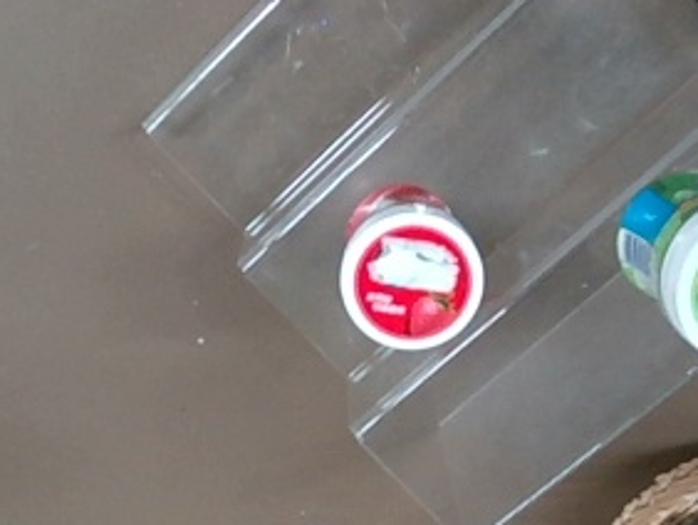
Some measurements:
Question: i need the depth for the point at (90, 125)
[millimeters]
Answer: approx. 522 mm

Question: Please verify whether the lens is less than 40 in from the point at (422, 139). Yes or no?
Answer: yes

